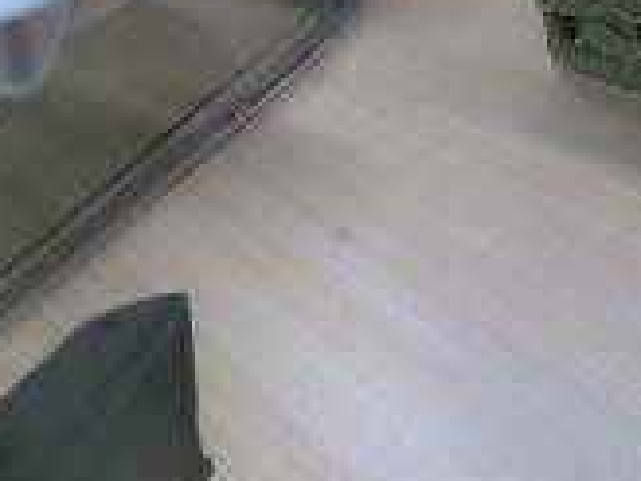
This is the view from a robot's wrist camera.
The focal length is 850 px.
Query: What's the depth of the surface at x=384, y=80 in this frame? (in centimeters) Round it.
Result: Approx. 26 cm
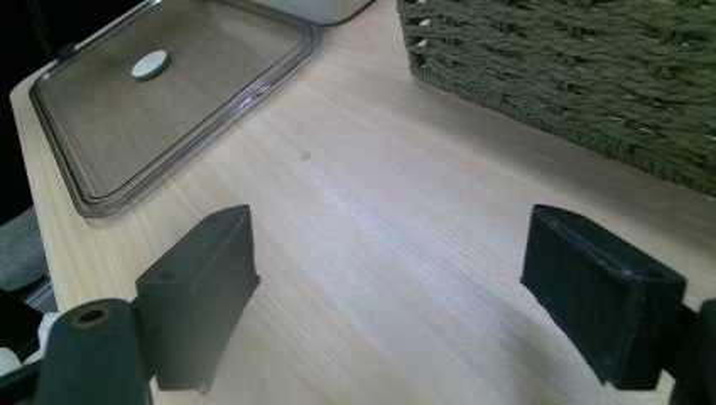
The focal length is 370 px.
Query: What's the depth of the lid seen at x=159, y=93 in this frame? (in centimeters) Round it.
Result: Approx. 30 cm
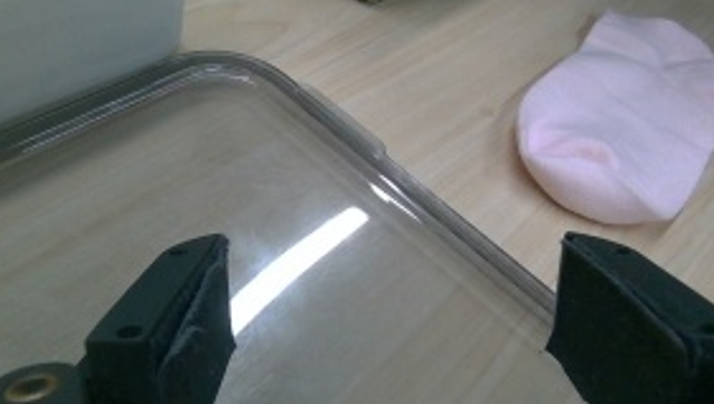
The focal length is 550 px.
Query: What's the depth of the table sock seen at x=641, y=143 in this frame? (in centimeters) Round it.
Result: Approx. 25 cm
